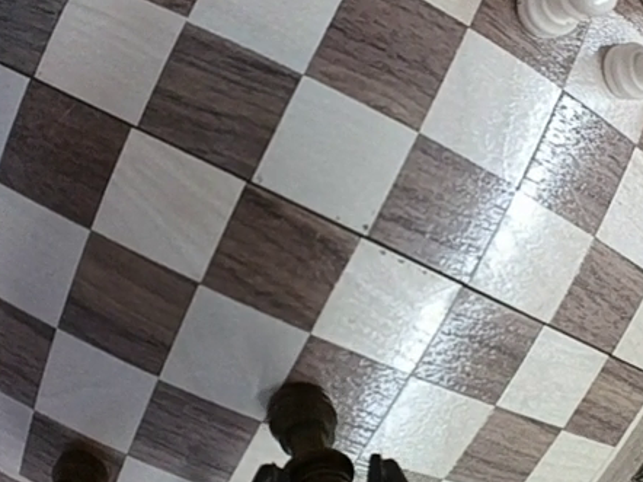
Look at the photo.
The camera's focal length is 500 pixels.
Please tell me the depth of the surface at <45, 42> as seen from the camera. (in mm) Depth: 103mm.
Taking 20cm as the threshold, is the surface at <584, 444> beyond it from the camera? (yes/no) no
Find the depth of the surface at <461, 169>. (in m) Its depth is about 0.12m.
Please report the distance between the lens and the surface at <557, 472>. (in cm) Depth: 15cm.
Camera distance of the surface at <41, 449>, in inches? That's 5in.
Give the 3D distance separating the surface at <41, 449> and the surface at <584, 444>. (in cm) Best guess: 18cm.
